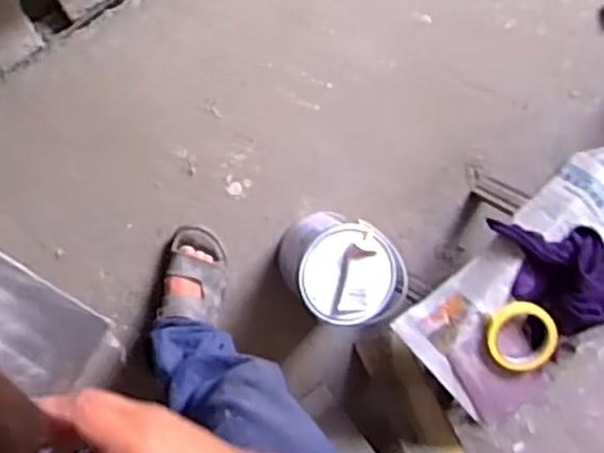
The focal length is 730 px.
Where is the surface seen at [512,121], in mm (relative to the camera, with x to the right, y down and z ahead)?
(382, -193, 1371)

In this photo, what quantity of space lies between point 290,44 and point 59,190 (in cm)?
46.6

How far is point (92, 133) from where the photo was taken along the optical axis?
46.31 inches

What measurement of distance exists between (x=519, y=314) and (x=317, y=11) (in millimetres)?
596

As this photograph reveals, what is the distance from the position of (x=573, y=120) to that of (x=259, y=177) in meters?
0.60

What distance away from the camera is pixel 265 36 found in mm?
1233

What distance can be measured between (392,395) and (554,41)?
27.92 inches

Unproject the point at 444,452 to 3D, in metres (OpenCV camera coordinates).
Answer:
(0.225, 0.363, 1.205)

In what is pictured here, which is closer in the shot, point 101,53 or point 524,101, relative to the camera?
point 101,53

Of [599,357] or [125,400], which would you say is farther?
[599,357]

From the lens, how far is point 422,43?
1320mm

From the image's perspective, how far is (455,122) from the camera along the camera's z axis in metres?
1.36

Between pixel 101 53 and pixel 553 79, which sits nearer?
pixel 101 53

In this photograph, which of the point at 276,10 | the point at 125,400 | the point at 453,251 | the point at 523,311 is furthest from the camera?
the point at 453,251

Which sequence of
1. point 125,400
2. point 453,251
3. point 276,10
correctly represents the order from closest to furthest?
point 125,400 < point 276,10 < point 453,251

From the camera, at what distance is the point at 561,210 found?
3.759 ft

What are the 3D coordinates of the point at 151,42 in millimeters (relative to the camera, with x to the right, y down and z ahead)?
(-247, -301, 1163)

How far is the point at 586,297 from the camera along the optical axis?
3.612 ft

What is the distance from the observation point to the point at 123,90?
116.8 centimetres

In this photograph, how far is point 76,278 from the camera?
121.7 centimetres

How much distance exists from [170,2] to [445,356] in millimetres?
709

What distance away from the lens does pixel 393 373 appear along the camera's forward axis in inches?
50.53

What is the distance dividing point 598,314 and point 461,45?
524 mm
